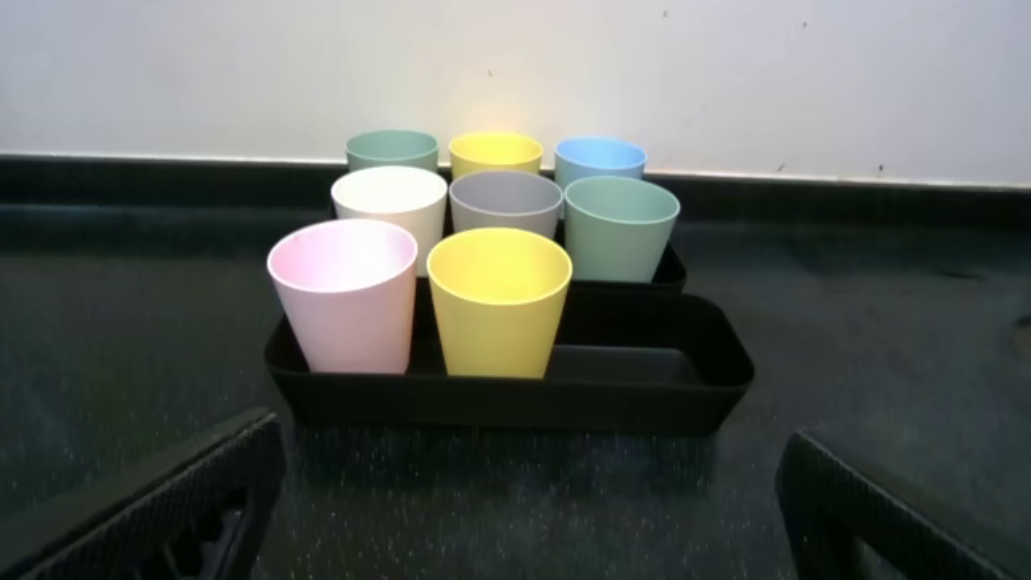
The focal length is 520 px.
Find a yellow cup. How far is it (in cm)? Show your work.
Position in the image: (500, 266)
Opposite edges: (495, 376), (501, 229)
Span in the image = √((501 − 495)² + (376 − 229)²) = 147 px
Physical span ≈ 8.2 cm
Distance = focal length × physical span / span in the image = 520 × 8.2 / 147 = 29.0 cm
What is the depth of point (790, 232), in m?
0.514
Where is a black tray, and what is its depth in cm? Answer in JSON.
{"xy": [650, 369], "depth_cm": 33.9}
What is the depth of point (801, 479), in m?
0.090
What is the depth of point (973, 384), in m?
0.341
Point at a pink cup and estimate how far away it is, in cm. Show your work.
Position in the image: (342, 263)
Opposite edges: (339, 372), (343, 222)
Span in the image = √((343 − 339)² + (372 − 222)²) = 150 px
Physical span ≈ 8.5 cm
Distance = focal length × physical span / span in the image = 520 × 8.5 / 150 = 29.5 cm
